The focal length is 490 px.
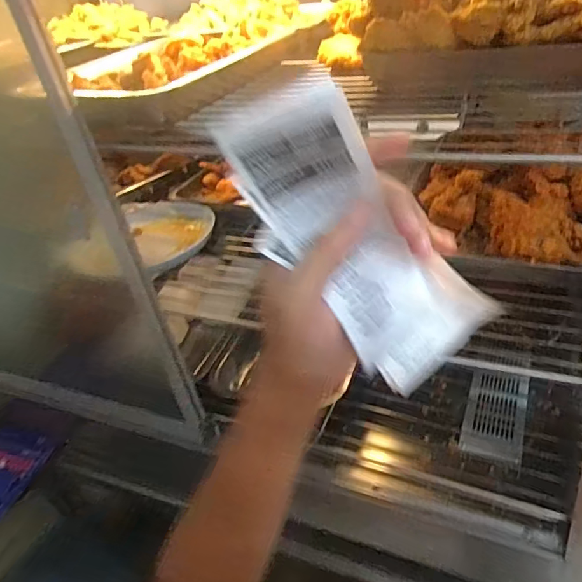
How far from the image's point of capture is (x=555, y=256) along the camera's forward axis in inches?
19.15

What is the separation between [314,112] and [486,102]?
40.4 centimetres

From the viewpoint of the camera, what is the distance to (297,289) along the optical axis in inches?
9.44

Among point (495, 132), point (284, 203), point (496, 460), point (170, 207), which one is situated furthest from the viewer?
point (170, 207)

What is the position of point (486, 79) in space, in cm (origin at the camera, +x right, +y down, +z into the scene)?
(21.7, -23.4, 50.1)

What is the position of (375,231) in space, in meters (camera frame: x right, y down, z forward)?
(0.045, -0.031, 0.253)

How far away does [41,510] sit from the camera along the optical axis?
3.537ft

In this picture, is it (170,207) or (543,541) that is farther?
(170,207)

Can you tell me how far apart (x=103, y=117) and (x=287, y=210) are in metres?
0.367

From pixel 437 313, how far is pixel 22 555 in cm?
110.3

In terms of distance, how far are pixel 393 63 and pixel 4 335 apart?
0.808 meters

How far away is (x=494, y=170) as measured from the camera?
2.103 ft

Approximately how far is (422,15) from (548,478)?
1.793 feet

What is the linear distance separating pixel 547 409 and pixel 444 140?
398 mm

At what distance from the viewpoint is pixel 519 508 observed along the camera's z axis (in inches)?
21.70

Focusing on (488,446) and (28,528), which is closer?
(488,446)

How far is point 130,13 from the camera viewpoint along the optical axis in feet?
2.881

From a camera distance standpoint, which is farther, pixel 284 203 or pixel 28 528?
pixel 28 528

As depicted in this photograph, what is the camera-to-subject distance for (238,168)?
217 millimetres

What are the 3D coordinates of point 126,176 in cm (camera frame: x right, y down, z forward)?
(-27.8, -20.1, 87.1)

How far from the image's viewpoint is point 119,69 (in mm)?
638

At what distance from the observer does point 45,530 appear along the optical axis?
1093 millimetres

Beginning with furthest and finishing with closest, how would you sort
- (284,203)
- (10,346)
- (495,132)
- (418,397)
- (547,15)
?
1. (10,346)
2. (418,397)
3. (495,132)
4. (547,15)
5. (284,203)
